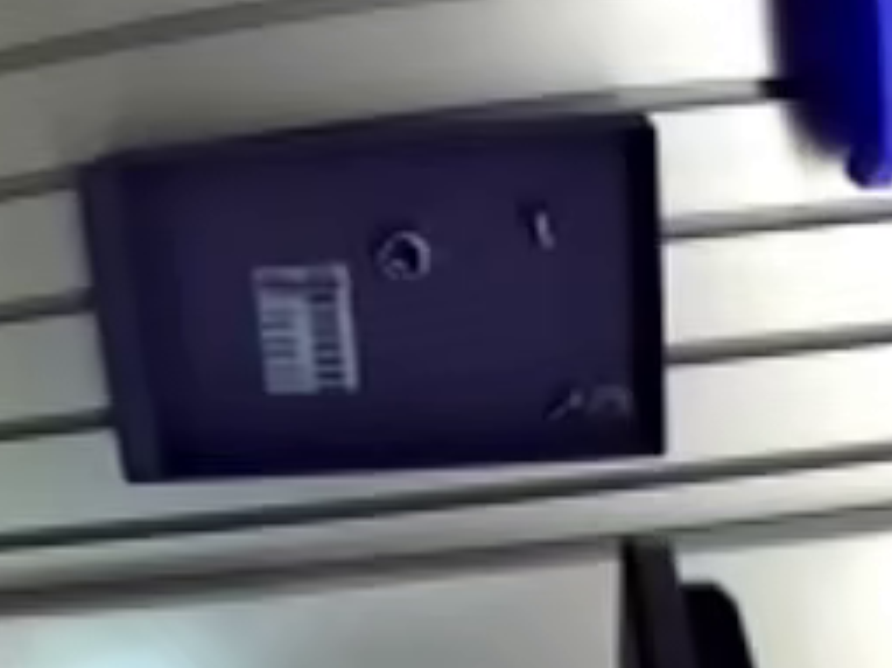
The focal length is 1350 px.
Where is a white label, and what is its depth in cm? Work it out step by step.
Location: (302, 292)
Edge pixels: (300, 267), (312, 392)
Apparent span = sqrt((312 - 300)^2 + (392 - 267)^2) = 126 px
True span: about 4.9 cm
Depth = focal length * true span / apparent span = 1350 * 4.9 / 126 = 52.5 cm
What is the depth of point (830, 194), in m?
0.496
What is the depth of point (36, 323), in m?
0.515
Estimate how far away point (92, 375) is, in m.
0.523
